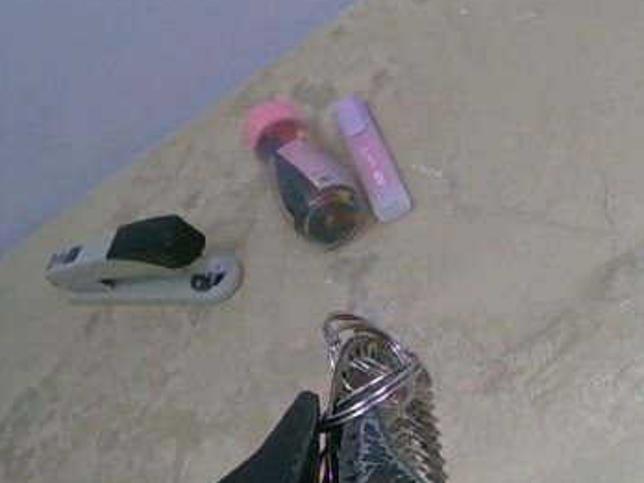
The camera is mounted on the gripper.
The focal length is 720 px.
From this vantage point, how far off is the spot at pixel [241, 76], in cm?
62.5 cm
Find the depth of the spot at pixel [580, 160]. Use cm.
41.8 cm
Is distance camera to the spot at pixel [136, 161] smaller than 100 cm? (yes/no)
yes
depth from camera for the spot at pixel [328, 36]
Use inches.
23.8 in
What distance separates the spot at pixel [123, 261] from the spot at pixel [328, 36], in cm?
25.8 cm
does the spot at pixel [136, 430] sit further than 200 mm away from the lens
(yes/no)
yes
